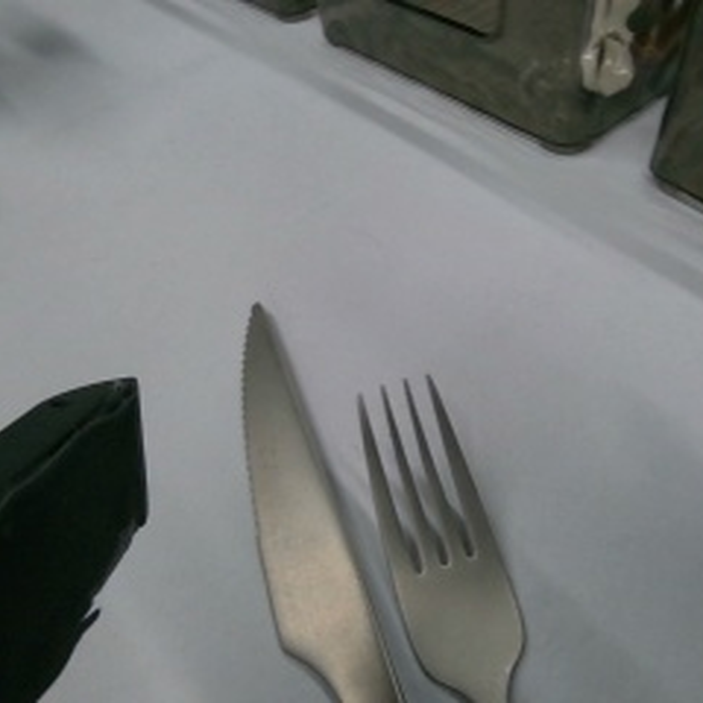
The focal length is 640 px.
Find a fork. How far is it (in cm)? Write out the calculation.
Location: (449, 575)
Edges: (391, 561), (491, 529)
Span in the image = sqrt((491 - 391)**2 + (561 - 529)**2) = 105 px
Physical span ~ 2.3 cm
Distance from the camera = focal length * physical span / span in the image = 640 * 2.3 / 105 = 14.0 cm
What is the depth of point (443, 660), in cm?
12.4
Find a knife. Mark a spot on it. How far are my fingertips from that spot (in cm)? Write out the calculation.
Where the fingertips would meet: pixel (433, 389), depth ~ 11.2 cm
Knife: pixel (317, 593), depth ~ 13.5 cm
Forward = object depth - fingertip depth = 13.5 - 11.2 = 2.3 cm
Right of the fingertips ~ -2.3 cm
Down from the fingertips ~ 4.5 cm
Straight-line distance = sqrt(forward**2 + right**2 + down**2) = sqrt(2.3**2 + (-2.3)**2 + 4.5**2) = 5.6 cm
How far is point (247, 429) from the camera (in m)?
0.164
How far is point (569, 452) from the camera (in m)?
0.151
